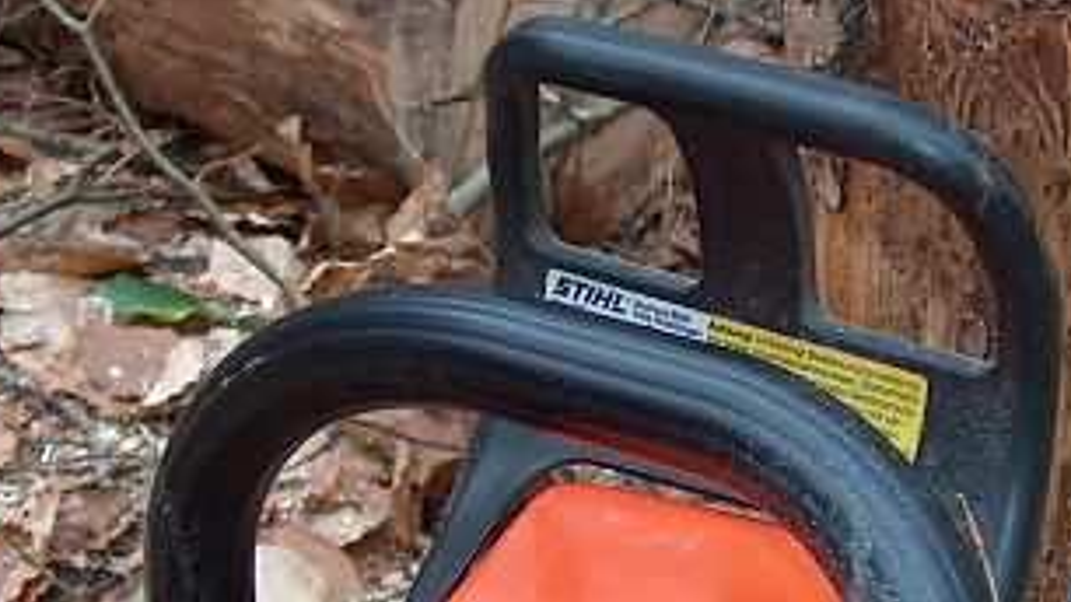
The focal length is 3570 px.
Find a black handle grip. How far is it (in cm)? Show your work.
Pixel: (778, 239)
Edges: (512, 36), (1051, 421)
Apparent size = √((1051 − 512)² + (421 − 36)²) = 662 px
Actual size ≈ 15.8 cm
Depth = focal length × actual size ÷ apparent size = 3570 × 15.8 ÷ 662 = 85.2 cm
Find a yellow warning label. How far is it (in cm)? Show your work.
Pixel: (838, 379)
Edges: (708, 320), (925, 418)
Apparent size = √((925 − 708)² + (418 − 320)²) = 238 px
Actual size ≈ 5.8 cm
Depth = focal length × actual size ÷ apparent size = 3570 × 5.8 ÷ 238 = 87.0 cm
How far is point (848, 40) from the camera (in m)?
0.97
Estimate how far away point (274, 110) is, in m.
1.75
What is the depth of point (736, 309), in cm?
87.2
